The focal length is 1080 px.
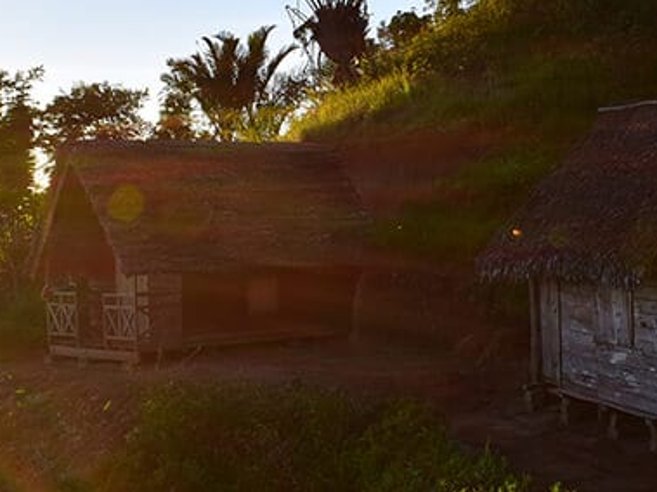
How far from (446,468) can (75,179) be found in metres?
12.2

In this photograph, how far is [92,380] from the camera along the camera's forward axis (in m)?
19.8

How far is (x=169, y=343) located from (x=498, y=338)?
611 centimetres

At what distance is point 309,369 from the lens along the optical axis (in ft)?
61.2

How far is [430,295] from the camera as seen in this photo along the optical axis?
21.3 metres

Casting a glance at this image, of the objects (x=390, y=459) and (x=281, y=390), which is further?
(x=281, y=390)

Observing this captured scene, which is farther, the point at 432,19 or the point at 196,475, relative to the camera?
the point at 432,19

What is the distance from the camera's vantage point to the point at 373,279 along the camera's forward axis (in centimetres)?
2229

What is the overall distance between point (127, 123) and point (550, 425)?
985 inches

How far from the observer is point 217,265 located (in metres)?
20.3

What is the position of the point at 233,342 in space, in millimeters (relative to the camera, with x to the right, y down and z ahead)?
(-1800, 1845, 21180)

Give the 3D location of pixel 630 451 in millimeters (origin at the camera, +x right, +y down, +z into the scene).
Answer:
(3740, 2545, 13185)

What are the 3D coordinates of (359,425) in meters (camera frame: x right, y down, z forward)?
(0.43, 2.38, 14.47)

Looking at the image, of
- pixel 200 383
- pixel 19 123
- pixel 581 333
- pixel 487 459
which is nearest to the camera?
pixel 487 459

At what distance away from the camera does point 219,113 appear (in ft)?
131

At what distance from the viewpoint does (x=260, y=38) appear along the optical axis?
40.3 m

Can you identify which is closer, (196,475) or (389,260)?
(196,475)

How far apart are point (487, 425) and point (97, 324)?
33.2 ft

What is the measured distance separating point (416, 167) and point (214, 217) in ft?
19.9

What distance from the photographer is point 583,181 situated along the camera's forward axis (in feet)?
50.1

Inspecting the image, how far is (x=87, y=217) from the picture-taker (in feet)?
76.8

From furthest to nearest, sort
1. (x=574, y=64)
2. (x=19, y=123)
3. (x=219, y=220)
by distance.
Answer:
(x=19, y=123) > (x=574, y=64) > (x=219, y=220)

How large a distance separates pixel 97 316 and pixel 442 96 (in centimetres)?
1037
